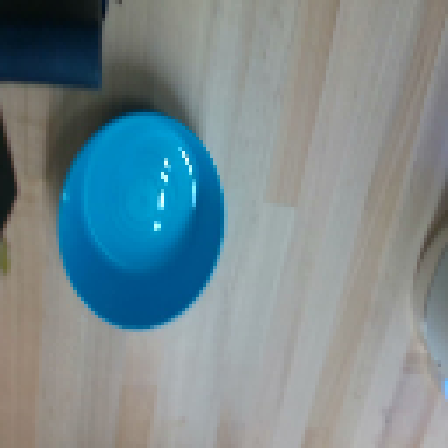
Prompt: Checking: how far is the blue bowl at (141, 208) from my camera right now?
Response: 36.4 cm

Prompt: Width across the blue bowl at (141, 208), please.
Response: 12.5 cm

